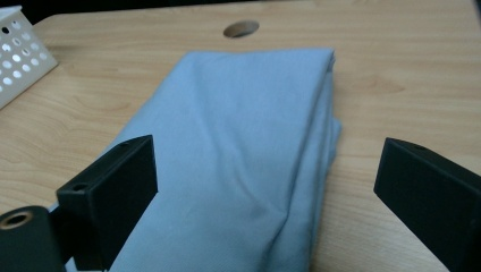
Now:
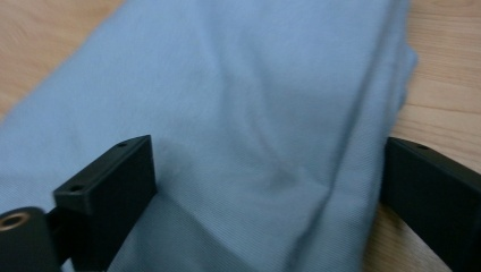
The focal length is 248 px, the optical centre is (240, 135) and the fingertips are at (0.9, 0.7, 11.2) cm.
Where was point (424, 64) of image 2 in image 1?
[349, 127]
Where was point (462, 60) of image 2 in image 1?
[371, 123]
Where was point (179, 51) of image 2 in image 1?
[186, 134]
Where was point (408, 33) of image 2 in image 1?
[336, 108]
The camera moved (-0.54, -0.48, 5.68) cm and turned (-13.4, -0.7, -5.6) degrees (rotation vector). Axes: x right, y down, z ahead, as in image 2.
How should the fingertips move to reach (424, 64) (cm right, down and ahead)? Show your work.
Same point in image 1: (349, 127)
Lens distortion: small
Without the rotation = (349, 127) rotated by (13.4, 0.7, 5.6) degrees = (359, 79)
Disparity in x = 359 - 424 = -65 px
Pixels from centre = 359 - 240 = 119 px
Depth = (focal length * move right - pixels from centre * move ahead) / disparity = (248 * (-0.54) - 119 * 5.68) / (-65) = (-133.92 - 675.92) / (-65) = -809.84 / (-65) = 12.5 cm
Right of the camera ~ 9.4 cm
Down from the camera ~ -3.7 cm
From the fingertips = (right, down, depth) - fingertips = (9.4, -3.7, 12.5) - (0.9, 0.7, 11.2) = (8.5, -4.4, 1.3) cm
Is that point where the fingertips would close? no
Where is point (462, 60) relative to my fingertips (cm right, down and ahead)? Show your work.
Same point in image 1: (371, 123)
Lens distortion: small
Without the rotation = (371, 123) rotated by (13.4, 0.7, 5.6) degrees = (383, 77)
Disparity in x = 383 - 462 = -79 px
Pixels from centre = 383 - 240 = 143 px
Depth = (focal length * move right - pixels from centre * move ahead) / disparity = (248 * (-0.54) - 143 * 5.68) / (-79) = (-133.92 - 812.24) / (-79) = -946.16 / (-79) = 12.0 cm
Right of the camera ~ 10.9 cm
Down from the camera ~ -3.7 cm
From the fingertips = (right, down, depth) - fingertips = (10.9, -3.7, 12.0) - (0.9, 0.7, 11.2) = (10.0, -4.4, 0.8) cm
Is that point where the fingertips would close? no
